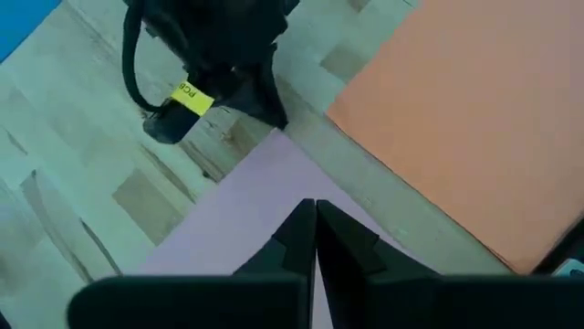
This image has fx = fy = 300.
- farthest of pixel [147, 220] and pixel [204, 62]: Pixel [147, 220]
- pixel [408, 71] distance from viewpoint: 291 mm
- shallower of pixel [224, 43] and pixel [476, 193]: Pixel [224, 43]
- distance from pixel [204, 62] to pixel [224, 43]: 21 mm
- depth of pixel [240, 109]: 274 mm
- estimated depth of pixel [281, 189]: 298 mm
